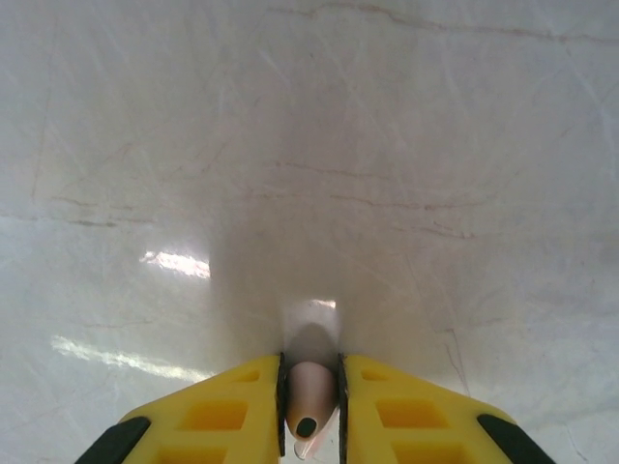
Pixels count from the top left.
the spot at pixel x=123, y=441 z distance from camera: 0.056 m
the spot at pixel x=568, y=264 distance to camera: 0.078 m
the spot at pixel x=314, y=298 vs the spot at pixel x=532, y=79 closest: the spot at pixel x=532, y=79
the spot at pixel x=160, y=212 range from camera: 0.077 m
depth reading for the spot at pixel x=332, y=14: 0.061 m
